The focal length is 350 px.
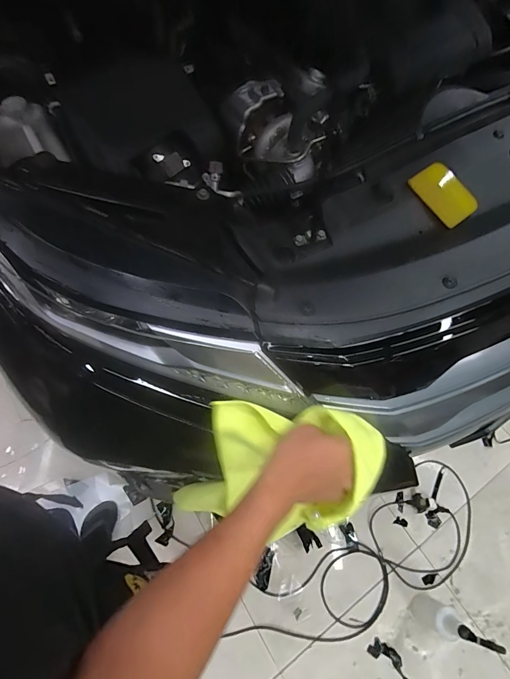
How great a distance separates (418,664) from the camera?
109.1 centimetres

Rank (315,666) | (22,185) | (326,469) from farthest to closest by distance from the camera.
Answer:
1. (315,666)
2. (22,185)
3. (326,469)

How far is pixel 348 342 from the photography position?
1.389ft

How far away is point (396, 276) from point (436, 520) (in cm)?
118.1

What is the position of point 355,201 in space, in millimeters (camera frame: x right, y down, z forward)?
(151, -207, 522)

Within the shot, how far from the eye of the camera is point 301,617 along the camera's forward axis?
44.41 inches

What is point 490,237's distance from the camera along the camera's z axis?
503mm

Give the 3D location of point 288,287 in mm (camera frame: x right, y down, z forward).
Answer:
(41, -64, 427)

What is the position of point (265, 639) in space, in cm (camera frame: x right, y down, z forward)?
(3.2, 94.9, 109.8)

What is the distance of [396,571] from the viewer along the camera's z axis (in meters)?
1.20

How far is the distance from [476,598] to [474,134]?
1.40m

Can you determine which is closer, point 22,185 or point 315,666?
point 22,185

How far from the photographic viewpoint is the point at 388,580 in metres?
1.18

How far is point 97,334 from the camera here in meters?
0.46

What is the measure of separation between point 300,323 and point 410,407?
20.0 cm

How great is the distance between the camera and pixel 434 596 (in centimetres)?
116.2

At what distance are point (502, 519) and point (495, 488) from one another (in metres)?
0.10

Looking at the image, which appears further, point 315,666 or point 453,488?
point 453,488

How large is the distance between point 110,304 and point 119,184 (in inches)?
7.50

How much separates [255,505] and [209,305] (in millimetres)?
223

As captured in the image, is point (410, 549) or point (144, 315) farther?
point (410, 549)

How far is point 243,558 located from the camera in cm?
32.2

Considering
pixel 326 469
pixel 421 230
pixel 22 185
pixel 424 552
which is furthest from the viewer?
pixel 424 552
